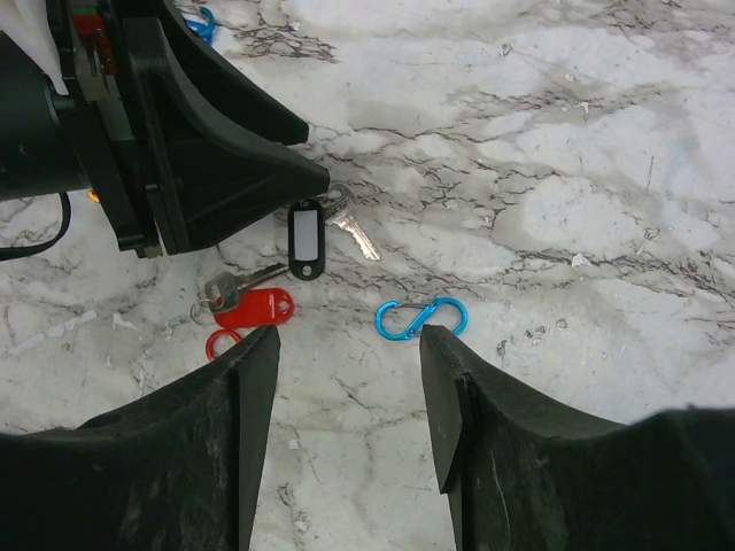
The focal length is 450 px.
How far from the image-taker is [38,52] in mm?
128

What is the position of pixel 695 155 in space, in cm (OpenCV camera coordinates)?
(18.5, -6.9, 25.3)

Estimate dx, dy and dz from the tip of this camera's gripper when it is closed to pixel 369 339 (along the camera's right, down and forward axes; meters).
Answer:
(0.007, 0.017, 0.113)

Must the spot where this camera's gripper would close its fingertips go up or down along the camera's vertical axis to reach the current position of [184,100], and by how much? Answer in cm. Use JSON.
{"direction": "up", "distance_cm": 7.6}

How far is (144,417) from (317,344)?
190 millimetres

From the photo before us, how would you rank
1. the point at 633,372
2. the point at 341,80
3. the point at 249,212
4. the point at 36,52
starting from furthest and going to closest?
the point at 341,80, the point at 633,372, the point at 249,212, the point at 36,52

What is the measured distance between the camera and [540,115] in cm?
26.4

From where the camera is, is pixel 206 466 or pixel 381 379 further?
pixel 381 379

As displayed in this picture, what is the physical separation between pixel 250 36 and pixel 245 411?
0.264m

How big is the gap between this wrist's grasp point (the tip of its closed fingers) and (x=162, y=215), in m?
0.092

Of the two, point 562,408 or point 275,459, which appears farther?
point 275,459

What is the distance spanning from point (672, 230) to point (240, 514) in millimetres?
262

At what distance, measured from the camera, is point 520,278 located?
0.842 ft

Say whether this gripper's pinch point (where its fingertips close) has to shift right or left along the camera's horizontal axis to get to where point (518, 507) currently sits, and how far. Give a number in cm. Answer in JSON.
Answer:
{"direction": "right", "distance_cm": 2.8}

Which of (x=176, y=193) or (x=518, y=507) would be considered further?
(x=176, y=193)

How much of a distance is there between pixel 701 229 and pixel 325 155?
0.717 ft

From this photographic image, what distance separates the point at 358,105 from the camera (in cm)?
27.6

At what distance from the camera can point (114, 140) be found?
6.05 inches

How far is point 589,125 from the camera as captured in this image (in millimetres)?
261

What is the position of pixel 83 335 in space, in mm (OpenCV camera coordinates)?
(-179, 36, 280)

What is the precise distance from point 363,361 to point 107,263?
0.173 meters

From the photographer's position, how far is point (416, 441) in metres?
0.254

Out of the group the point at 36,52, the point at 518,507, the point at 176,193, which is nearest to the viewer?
the point at 518,507

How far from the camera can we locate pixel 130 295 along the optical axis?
10.98 inches

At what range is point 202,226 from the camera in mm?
205

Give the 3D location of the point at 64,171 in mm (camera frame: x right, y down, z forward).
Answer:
(-107, -37, 157)

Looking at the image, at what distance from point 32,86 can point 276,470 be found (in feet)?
0.707
